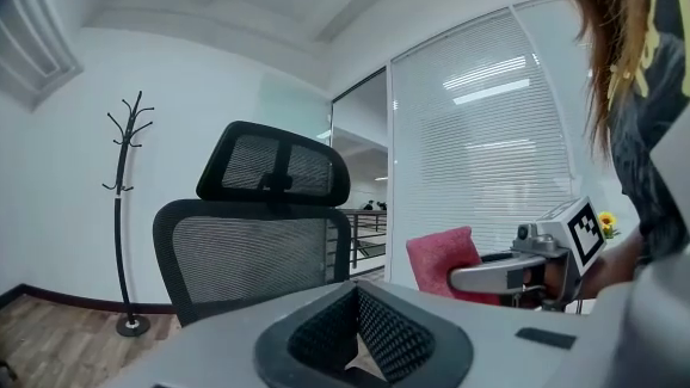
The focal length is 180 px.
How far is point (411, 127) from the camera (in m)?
1.256
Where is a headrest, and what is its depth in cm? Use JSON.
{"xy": [257, 161], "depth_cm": 36.7}
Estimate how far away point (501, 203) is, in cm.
79.1
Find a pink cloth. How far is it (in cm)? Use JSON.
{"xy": [439, 253], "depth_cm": 18.1}
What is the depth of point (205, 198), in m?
0.293
